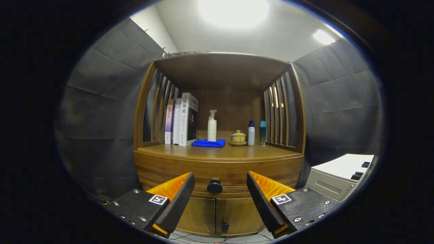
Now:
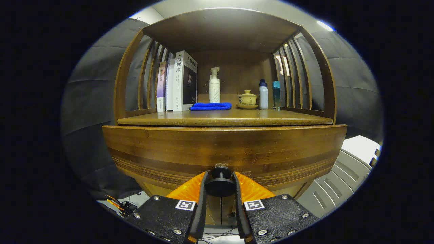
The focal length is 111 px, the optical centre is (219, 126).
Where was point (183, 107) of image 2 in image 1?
[187, 143]
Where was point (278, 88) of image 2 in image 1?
[264, 127]
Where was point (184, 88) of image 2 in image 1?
[188, 127]
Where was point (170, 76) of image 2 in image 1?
[177, 115]
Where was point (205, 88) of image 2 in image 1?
[204, 125]
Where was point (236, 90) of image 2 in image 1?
[230, 126]
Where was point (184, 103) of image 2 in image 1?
[188, 139]
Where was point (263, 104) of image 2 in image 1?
[251, 142]
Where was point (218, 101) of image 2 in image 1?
[214, 139]
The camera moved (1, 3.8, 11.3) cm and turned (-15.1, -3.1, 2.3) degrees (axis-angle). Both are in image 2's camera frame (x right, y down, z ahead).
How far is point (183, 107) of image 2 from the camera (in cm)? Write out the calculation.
Same point in image 1: (187, 143)
Lens distortion: small
With the camera's turn undone = (187, 143) rotated by (15.1, 3.1, -2.3) degrees = (194, 115)
Parallax in x = 194 − 183 = 11 px
Pixels from centre = 194 − 219 = -25 px
Depth = (focal length × move right − pixels from centre × move ahead) ÷ parallax = (111 × 1 − (-25) × 11.3) ÷ 11 = (111 − (-282.5)) ÷ 11 = 393.5 ÷ 11 = 35.8 cm
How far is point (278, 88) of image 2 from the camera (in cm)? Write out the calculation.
Same point in image 1: (264, 127)
Lens distortion: too large to triangulate
Estimated depth ≈ 40.0 cm
